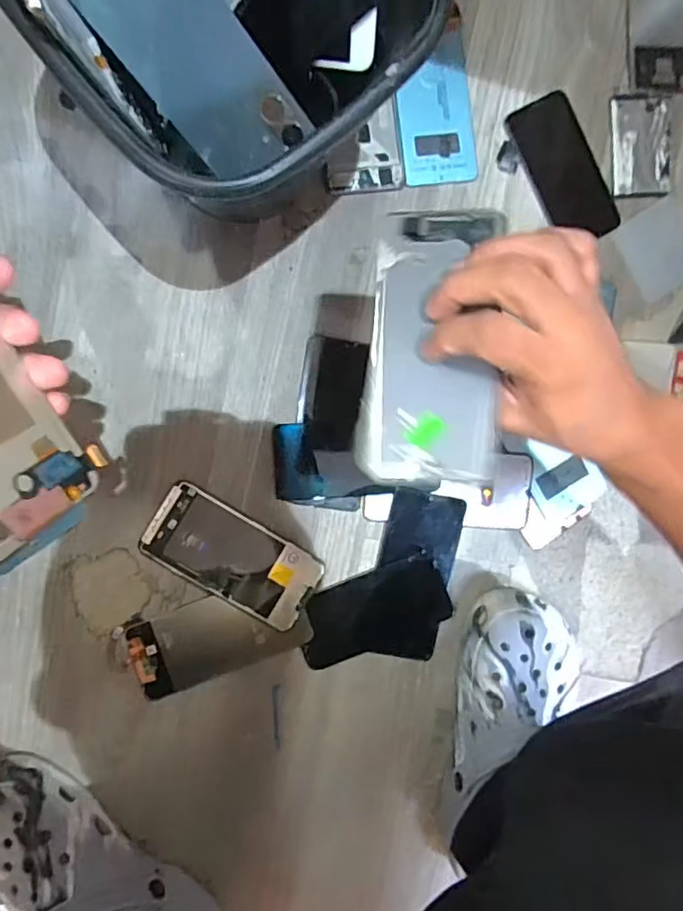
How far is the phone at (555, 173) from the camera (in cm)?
55.8
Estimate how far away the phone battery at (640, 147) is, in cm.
56.4
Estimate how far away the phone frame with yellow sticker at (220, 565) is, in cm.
52.2
